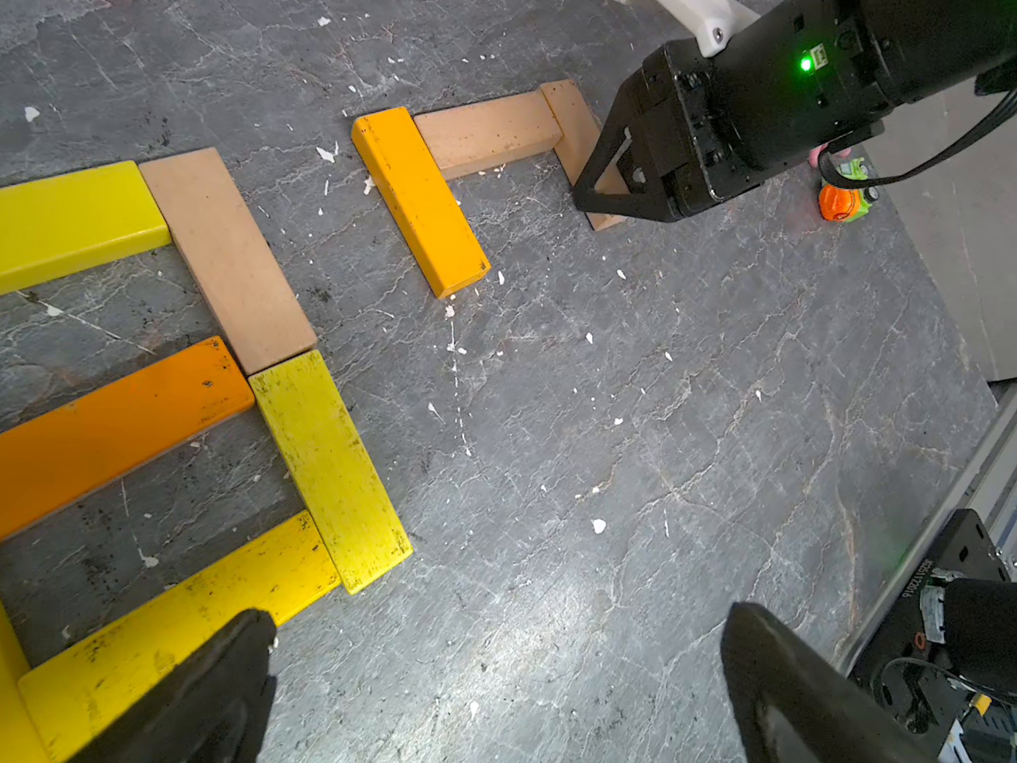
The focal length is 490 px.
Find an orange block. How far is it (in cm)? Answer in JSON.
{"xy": [10, 481], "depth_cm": 15.5}
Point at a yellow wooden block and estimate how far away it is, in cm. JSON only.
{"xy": [275, 576], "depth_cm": 17.8}
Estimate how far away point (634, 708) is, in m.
0.239
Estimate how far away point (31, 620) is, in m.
0.159
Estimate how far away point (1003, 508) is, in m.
0.423
